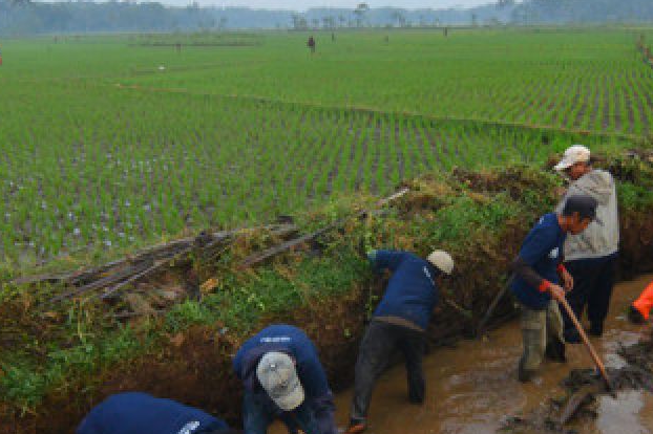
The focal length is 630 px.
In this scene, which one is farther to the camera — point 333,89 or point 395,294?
point 333,89

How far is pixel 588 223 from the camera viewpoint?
4.78 m

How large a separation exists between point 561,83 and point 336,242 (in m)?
20.6

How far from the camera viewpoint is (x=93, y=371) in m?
4.62

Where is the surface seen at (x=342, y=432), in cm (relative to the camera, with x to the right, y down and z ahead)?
(13, 173, 488)

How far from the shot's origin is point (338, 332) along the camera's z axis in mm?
5627

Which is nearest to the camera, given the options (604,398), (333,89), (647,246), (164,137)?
(604,398)

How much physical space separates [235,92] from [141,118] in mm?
5633

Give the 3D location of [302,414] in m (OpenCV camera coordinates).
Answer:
(-0.15, 1.29, 4.02)

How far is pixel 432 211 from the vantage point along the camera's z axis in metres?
6.73

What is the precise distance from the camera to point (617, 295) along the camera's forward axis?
23.4 ft

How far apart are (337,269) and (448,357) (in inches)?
57.0

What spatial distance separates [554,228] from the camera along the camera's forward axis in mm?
4911

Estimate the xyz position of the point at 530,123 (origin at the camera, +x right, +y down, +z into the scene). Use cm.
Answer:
(520, -237, 1575)

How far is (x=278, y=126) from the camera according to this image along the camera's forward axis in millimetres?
17835

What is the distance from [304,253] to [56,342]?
2.27m

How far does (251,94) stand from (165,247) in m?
18.7

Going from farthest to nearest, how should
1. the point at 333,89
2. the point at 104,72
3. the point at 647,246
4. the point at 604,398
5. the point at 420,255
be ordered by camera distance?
the point at 104,72 > the point at 333,89 > the point at 647,246 > the point at 420,255 > the point at 604,398

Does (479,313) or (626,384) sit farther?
(479,313)

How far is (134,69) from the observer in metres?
36.7

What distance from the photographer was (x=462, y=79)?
86.5 feet

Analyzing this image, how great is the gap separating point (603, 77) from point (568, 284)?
22.9 meters

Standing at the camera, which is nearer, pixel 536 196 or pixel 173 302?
pixel 173 302
